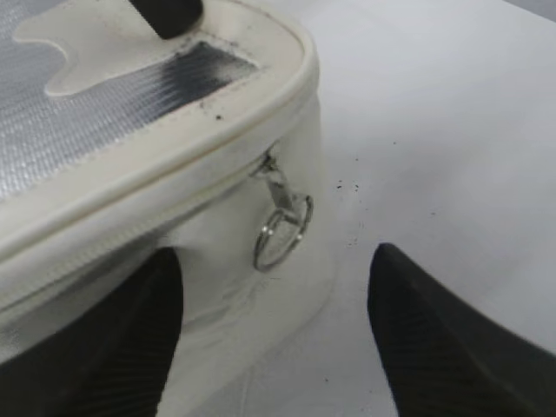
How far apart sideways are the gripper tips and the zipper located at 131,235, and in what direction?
From here, 3.4 centimeters to the left.
